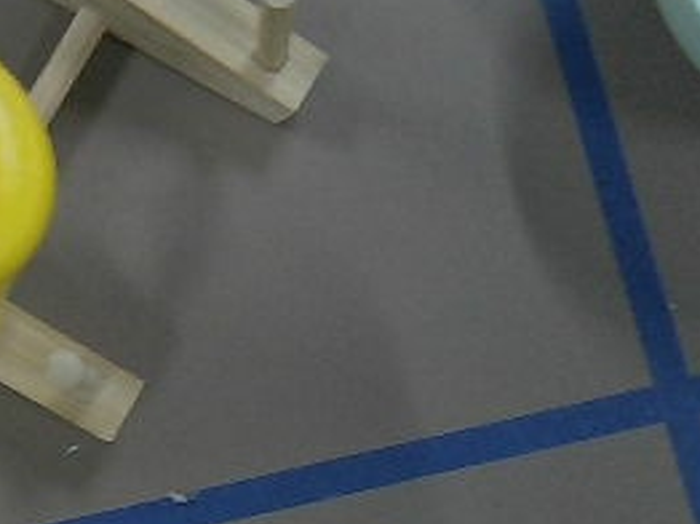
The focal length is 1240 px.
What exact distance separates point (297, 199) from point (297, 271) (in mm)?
20

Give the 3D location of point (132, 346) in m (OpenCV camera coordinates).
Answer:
(-0.059, 0.023, 0.331)

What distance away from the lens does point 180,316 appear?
33.4 centimetres

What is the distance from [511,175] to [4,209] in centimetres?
16.1

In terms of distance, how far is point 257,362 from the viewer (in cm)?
33.4

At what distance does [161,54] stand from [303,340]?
0.087 m

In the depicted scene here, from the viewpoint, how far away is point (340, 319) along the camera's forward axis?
33.9cm

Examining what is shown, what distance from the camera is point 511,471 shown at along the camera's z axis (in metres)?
0.338

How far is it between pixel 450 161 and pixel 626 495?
0.331 feet

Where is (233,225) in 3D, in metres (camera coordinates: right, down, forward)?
(-0.032, -0.010, 0.340)

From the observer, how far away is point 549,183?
1.157 ft

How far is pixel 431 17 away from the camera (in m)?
0.357

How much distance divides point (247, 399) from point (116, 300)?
4.5 centimetres

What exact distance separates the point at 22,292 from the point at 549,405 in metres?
0.145

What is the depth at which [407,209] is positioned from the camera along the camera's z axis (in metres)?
0.347

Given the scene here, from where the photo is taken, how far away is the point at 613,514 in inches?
13.34

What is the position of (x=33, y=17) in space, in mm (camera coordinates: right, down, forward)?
(-88, -69, 343)

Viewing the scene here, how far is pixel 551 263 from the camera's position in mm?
349
